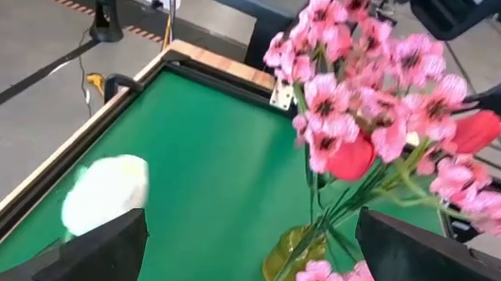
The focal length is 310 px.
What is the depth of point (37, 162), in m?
1.465
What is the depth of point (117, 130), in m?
0.597
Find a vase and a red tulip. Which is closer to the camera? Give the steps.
Vase: at (313, 254), depth ≈ 40.4 cm
Red tulip: at (480, 127), depth ≈ 27.0 cm
Compare the depths: 27.0 < 40.4
Closer to the camera: red tulip
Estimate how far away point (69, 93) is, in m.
1.845
